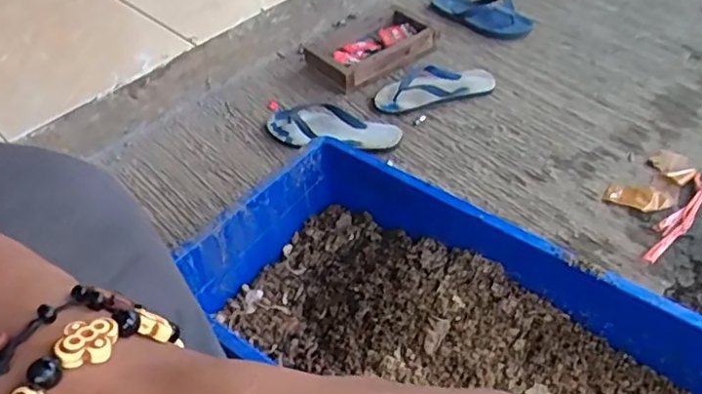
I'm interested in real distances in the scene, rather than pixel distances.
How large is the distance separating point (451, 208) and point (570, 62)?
0.68 meters

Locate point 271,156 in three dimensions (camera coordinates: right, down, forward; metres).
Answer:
(-0.151, -0.077, 1.156)

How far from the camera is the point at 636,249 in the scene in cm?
96.4

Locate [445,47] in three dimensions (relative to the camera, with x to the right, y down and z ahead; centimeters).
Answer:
(21.0, -33.4, 136.5)

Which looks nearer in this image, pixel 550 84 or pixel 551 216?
pixel 551 216

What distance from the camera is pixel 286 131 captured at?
117.9 cm

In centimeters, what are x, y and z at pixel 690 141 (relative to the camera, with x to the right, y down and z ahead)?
(63.7, -10.4, 115.7)

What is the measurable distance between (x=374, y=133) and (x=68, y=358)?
105.1 centimetres

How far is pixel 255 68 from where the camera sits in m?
1.32

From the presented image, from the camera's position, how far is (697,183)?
1.06 m

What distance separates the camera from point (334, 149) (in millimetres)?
869

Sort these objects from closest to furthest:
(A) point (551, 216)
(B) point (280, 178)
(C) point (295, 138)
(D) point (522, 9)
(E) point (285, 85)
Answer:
(B) point (280, 178), (A) point (551, 216), (C) point (295, 138), (E) point (285, 85), (D) point (522, 9)

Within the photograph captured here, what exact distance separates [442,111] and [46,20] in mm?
969

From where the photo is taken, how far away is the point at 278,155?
1.15m

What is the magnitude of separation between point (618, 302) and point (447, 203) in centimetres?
23.0

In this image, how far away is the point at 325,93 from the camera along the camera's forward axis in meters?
1.28

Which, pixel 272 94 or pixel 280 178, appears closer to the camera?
pixel 280 178

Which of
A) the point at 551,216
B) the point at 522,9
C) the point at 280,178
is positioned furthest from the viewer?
the point at 522,9

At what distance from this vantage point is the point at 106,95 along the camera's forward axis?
3.693 feet

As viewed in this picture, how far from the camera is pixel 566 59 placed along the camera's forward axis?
131.0 cm

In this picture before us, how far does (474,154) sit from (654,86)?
43.6cm

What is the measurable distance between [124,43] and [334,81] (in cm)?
46.9

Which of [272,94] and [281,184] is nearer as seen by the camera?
[281,184]
